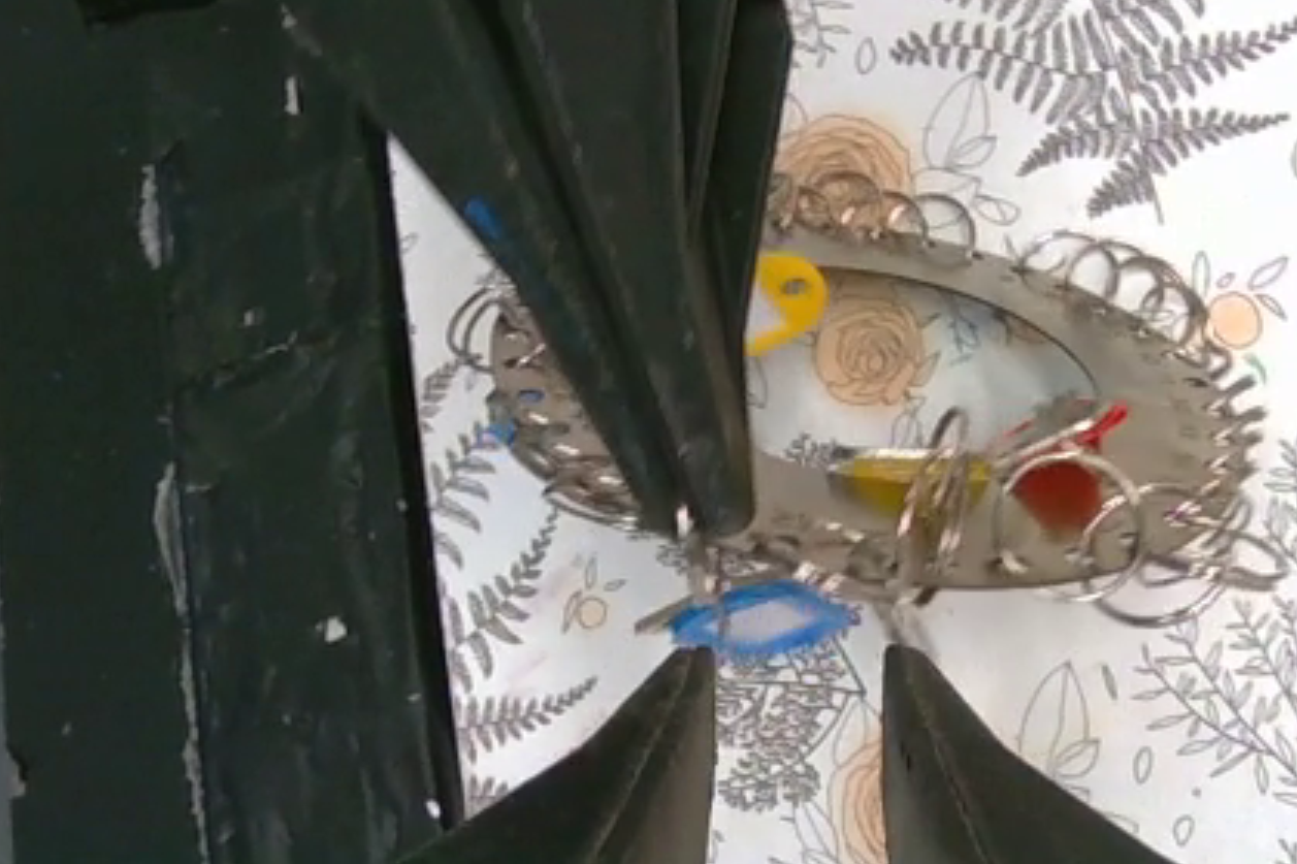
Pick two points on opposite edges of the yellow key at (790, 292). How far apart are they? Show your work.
Actual size ≈ 2.1 cm
Edges: (784, 340), (796, 254)
Size in the image = √((796 - 784)² + (340 - 254)²) = 87 px
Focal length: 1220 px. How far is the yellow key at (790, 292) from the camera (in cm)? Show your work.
Distance from the camera = focal length × actual size / size in the image = 1220 × 2.1 / 87 = 29.4 cm
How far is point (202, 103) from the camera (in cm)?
33.9
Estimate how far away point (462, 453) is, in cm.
30.2
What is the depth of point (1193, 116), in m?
0.280
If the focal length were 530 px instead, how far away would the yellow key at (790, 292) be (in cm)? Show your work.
Distance from the camera = focal length × actual size / size in the image = 530 × 2.1 / 87 = 12.8 cm
